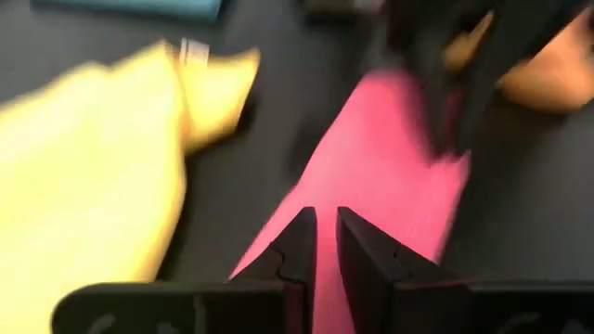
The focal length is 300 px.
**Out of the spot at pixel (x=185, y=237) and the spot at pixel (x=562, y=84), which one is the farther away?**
the spot at pixel (x=562, y=84)

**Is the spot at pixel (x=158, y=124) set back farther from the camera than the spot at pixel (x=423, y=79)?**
yes

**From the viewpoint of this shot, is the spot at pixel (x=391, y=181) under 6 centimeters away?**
no

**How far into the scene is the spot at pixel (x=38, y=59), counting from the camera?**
about 25.4 centimeters

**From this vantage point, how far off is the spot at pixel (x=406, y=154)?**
about 14.6 centimeters

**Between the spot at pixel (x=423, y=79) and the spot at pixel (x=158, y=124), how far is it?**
about 15.1 centimeters

